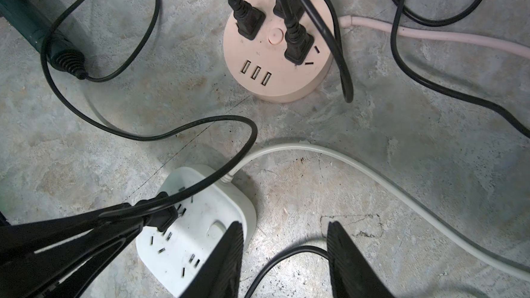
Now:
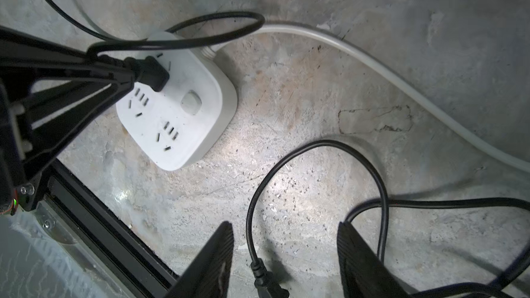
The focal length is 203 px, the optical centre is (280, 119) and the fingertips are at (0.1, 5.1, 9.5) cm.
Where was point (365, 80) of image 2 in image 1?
[341, 189]
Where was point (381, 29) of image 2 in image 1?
[351, 148]
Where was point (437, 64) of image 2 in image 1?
[397, 180]
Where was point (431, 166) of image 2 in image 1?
[402, 271]
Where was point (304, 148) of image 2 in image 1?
[291, 253]
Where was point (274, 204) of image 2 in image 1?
out of view
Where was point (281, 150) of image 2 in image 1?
[269, 252]
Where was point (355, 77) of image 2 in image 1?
[333, 186]
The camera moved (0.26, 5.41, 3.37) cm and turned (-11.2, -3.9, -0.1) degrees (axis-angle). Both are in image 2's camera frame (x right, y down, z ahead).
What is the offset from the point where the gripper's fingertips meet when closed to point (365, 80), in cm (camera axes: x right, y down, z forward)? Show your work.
Match in image 1: (341, 189)
Lens distortion: small, but non-square pixels can throw off triangulation
Depth ≈ 16.3 cm
Right of the camera ≈ 6.8 cm
Down from the camera ≈ -2.9 cm
Offset = (right, down, depth) - fingertips = (6.8, -2.9, 16.3) - (0.1, 5.1, 9.5) = (6.7, -8.0, 6.8) cm
Between the fingers? no
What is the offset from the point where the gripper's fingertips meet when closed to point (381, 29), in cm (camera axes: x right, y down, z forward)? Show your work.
Match in image 1: (351, 148)
Lens distortion: small, but non-square pixels can throw off triangulation
Depth ≈ 15.8 cm
Right of the camera ≈ 7.9 cm
Down from the camera ≈ -6.5 cm
Offset = (right, down, depth) - fingertips = (7.9, -6.5, 15.8) - (0.1, 5.1, 9.5) = (7.8, -11.6, 6.3) cm
Between the fingers? no
